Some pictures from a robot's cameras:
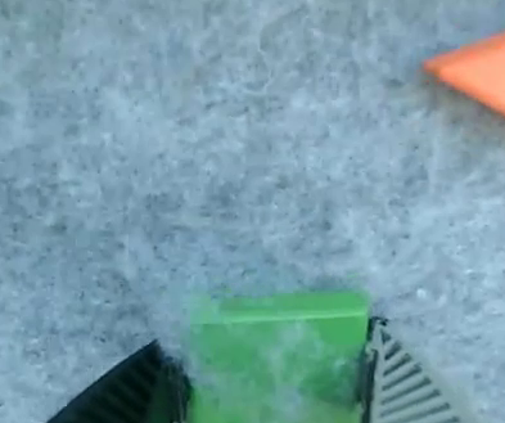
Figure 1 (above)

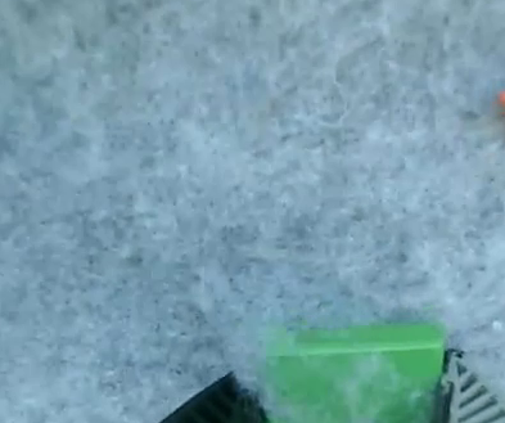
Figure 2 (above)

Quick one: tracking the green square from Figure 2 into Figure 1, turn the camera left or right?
Left
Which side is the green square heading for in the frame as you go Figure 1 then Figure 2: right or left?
Right
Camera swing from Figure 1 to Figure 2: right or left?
Left
